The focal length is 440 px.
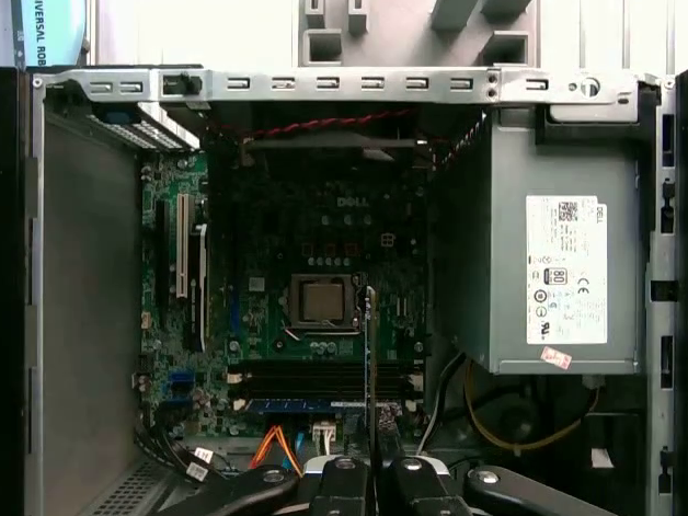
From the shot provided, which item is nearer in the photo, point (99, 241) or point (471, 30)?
point (99, 241)

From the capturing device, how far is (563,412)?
1.125 ft

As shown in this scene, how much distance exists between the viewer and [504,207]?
0.228 metres

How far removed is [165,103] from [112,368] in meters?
0.216

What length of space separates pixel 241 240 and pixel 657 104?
0.296m

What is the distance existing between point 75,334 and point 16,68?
0.164m

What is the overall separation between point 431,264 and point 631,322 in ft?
0.549

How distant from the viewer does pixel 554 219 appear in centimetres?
22.8

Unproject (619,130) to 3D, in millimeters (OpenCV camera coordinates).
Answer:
(139, -64, 218)

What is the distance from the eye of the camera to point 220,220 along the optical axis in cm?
32.1

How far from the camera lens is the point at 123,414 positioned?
34.5 cm

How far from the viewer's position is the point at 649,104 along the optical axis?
21.8 centimetres

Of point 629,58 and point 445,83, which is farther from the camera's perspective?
point 629,58

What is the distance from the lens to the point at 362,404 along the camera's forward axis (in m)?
0.347

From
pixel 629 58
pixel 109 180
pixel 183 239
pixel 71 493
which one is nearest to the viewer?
pixel 71 493

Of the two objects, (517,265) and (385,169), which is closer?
(517,265)

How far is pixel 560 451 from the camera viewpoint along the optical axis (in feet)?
1.125

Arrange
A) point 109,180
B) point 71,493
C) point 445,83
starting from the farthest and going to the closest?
point 109,180 → point 71,493 → point 445,83

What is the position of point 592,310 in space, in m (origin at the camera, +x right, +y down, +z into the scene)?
(0.130, 0.028, 0.227)

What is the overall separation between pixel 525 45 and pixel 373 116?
196mm

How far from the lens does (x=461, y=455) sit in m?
0.371

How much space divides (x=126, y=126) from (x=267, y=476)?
27.7 centimetres

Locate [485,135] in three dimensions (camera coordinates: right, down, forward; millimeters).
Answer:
(77, -67, 237)
